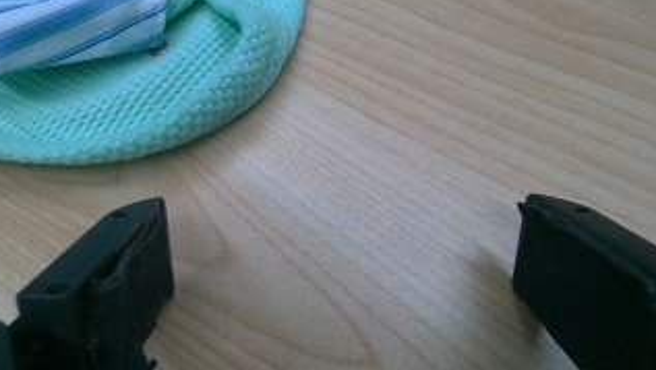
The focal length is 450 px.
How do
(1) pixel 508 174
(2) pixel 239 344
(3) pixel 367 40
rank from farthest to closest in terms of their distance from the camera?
1. (3) pixel 367 40
2. (1) pixel 508 174
3. (2) pixel 239 344

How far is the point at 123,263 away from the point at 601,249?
72mm

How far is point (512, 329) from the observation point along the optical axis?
101 millimetres

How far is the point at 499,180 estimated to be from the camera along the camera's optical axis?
11.9 cm

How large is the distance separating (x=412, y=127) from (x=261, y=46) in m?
0.047

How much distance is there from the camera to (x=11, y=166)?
4.49 inches

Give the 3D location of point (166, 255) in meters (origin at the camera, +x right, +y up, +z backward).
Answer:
(-0.031, -0.014, -0.085)

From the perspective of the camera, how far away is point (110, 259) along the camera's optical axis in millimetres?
66

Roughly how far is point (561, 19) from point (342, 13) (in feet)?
0.234

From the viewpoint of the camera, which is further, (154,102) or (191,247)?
(154,102)

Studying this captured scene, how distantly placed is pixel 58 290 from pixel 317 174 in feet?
0.229

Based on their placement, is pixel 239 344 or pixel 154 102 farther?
pixel 154 102

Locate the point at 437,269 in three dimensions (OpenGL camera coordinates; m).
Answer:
(0.026, -0.020, -0.107)

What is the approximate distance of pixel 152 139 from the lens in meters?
0.114

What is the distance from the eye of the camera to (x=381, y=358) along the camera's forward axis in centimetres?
9.6

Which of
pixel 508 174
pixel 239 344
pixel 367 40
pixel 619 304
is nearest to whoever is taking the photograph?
pixel 619 304

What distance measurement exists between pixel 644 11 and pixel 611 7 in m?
0.010

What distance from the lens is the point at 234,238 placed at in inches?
4.24

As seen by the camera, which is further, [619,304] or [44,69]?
[44,69]

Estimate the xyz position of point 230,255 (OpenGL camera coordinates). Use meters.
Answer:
(-0.023, -0.017, -0.106)

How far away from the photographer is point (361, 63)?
137 mm

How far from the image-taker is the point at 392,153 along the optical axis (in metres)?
0.121

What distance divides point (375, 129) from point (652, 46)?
0.095m
